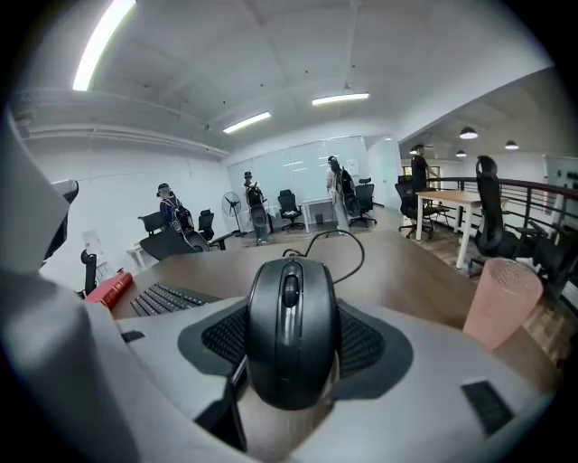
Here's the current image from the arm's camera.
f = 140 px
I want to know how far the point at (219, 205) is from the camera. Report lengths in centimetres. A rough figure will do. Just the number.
401
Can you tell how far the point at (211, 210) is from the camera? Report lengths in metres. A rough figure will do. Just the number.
3.73
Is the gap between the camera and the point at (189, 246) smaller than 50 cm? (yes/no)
no
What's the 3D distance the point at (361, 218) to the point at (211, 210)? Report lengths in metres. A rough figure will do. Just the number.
4.18
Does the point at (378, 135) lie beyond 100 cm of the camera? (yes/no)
yes
